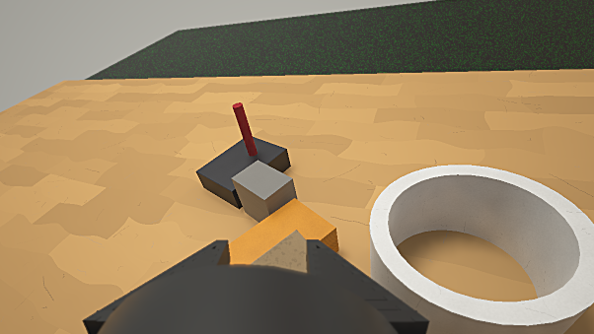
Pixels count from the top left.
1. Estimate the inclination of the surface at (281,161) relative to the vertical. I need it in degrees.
1 degree
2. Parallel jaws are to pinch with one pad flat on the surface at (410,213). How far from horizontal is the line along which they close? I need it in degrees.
0 degrees
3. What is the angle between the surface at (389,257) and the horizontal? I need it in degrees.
0 degrees
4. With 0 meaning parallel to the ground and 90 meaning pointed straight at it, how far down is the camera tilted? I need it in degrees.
37 degrees
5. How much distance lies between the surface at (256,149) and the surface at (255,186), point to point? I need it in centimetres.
7 centimetres
